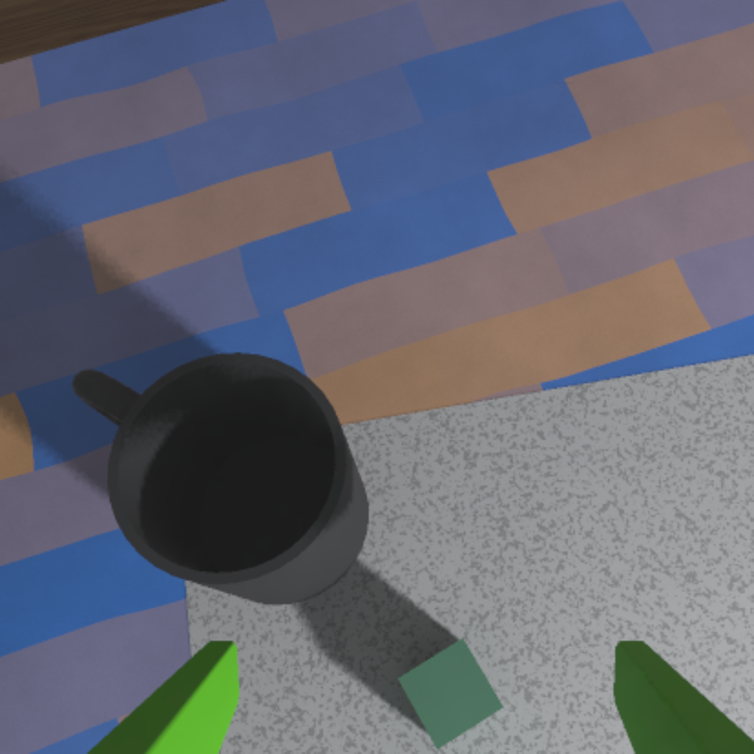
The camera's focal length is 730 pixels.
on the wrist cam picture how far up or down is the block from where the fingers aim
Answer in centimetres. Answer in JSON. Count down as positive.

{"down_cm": 3.9}

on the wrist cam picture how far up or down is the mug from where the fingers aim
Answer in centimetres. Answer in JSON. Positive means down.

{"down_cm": -1.9}

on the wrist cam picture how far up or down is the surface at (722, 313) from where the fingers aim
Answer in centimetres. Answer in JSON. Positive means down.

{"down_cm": -8.0}

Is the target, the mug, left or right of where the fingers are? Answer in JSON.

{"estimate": "left"}

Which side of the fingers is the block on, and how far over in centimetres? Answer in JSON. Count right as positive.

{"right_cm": 0.8}

